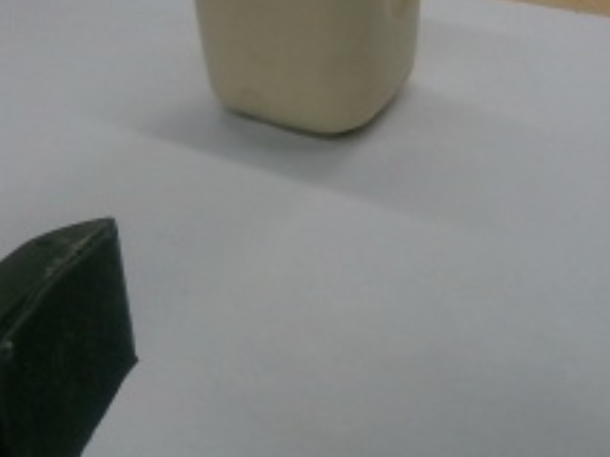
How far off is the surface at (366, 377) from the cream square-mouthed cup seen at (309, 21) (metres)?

About 0.139 metres, straight-line.

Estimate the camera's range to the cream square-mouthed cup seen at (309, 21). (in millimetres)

244 millimetres from the camera.

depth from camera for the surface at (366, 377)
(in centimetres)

Its depth is about 18.0 centimetres.

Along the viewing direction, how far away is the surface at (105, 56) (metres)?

I'd say 0.360 metres.

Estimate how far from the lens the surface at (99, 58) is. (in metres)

Estimated at 0.358 metres.

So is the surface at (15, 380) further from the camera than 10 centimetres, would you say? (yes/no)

no

